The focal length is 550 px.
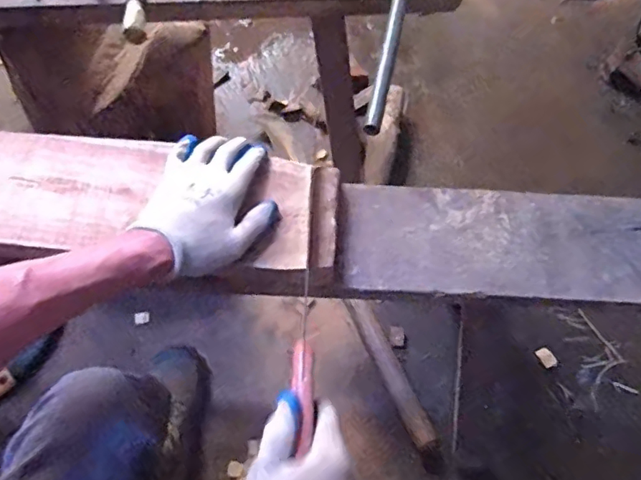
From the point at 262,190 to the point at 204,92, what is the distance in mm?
498

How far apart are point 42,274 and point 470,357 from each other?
2.637 feet

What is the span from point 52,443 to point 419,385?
0.66 metres

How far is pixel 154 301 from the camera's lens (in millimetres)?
1043

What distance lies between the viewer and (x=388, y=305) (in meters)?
1.05

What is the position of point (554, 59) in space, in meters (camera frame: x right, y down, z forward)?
(0.640, -0.495, 1.494)

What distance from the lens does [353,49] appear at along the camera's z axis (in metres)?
1.39

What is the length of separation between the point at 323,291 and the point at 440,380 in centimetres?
48.7

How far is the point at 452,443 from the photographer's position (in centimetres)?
92.6

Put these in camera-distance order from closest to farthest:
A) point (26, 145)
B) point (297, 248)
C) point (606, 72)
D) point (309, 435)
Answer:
point (309, 435) → point (297, 248) → point (26, 145) → point (606, 72)

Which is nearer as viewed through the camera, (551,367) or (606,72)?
(551,367)

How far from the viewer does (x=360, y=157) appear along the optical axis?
119.0cm

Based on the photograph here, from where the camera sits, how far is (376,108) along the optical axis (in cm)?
67.3

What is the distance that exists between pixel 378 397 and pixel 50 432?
63.0 centimetres

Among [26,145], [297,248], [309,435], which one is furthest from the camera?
[26,145]

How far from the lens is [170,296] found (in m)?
1.05

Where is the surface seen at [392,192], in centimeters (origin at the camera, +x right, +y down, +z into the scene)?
(8.1, -5.3, 61.1)

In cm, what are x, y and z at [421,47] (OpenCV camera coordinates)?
(28.6, -54.3, 154.1)

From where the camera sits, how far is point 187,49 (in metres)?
0.91

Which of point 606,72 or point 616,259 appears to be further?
point 606,72

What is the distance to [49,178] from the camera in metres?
0.58

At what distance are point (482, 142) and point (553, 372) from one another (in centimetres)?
58.8

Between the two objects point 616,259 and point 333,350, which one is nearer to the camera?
point 616,259
